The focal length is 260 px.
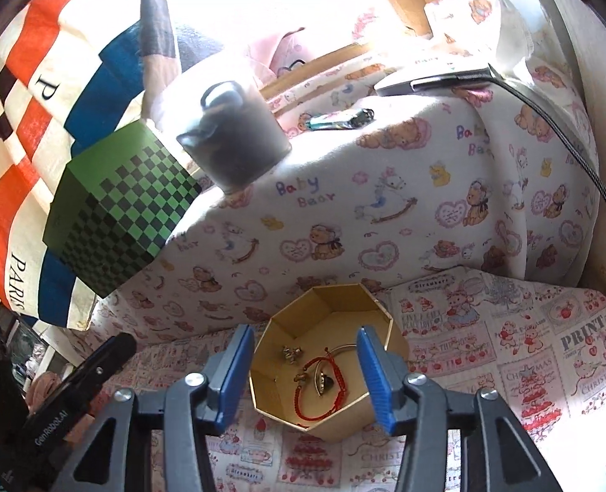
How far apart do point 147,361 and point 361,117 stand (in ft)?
1.580

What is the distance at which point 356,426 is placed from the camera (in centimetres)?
13.8

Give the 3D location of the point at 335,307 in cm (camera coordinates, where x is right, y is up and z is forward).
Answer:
(3.1, -5.9, 23.7)

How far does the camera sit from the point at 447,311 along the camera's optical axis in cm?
17.9

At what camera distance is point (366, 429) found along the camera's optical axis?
140 millimetres

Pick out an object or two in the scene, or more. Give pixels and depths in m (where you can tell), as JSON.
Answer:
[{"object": "gold octagonal box", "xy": [329, 421], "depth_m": 0.124}, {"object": "printed cloth", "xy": [515, 359], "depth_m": 0.123}, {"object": "red cord bracelet", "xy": [308, 399]}]

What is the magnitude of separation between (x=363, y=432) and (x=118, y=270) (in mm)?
284

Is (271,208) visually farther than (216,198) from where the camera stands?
No

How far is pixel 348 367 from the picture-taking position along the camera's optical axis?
0.186m

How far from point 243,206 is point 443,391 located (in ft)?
0.573

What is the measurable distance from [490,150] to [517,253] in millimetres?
90

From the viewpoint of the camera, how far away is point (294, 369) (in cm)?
21.4

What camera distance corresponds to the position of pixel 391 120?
144mm

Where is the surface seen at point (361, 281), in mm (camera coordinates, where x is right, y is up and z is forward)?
(55, -33, 234)

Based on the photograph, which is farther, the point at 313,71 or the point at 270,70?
the point at 270,70

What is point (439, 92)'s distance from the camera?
13.1 cm

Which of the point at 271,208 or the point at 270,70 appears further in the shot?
the point at 270,70

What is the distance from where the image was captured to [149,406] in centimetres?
6.0
